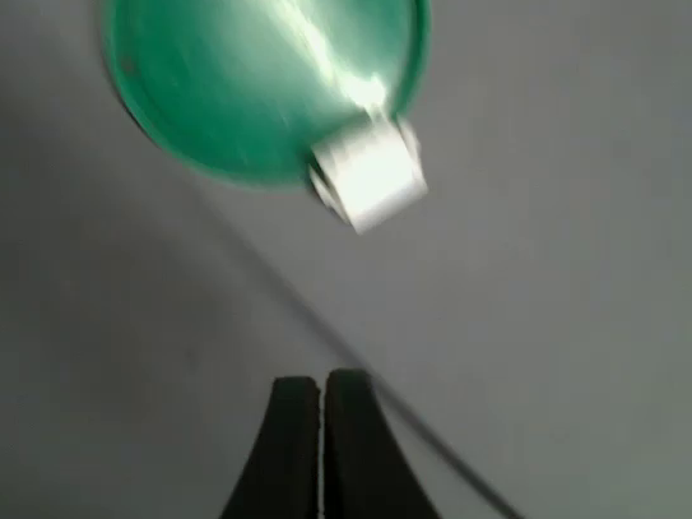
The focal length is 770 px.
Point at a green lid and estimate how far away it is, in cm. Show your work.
Position in the image: (260, 31)
Endpoints: (106, 48), (426, 48)
Apparent size = 426 - 106 = 320 px
Real size ≈ 8.9 cm
Distance from the camera = focal length * real size / apparent size = 770 * 8.9 / 320 = 21.4 cm
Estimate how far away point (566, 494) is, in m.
0.27
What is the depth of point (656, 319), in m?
0.26
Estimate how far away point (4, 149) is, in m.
0.21
